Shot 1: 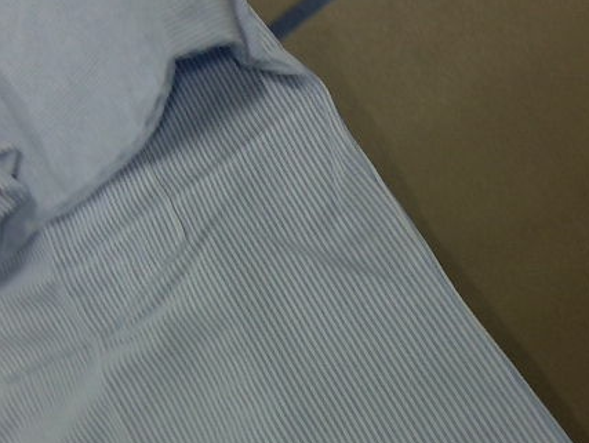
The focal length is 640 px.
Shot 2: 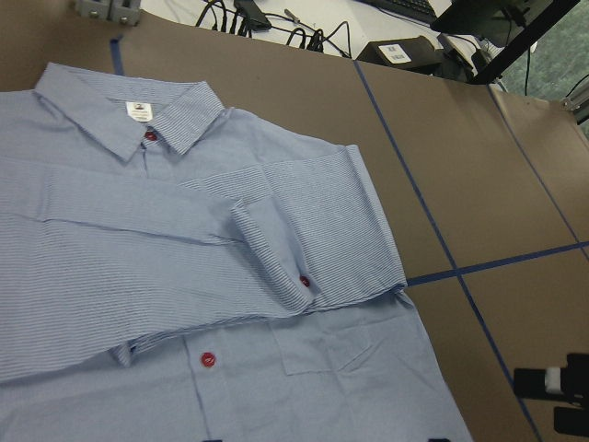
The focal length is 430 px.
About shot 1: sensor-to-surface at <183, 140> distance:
29 cm
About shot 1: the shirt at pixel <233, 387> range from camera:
26 cm
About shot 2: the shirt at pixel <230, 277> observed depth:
42 cm
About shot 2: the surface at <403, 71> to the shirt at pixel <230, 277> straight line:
59 cm
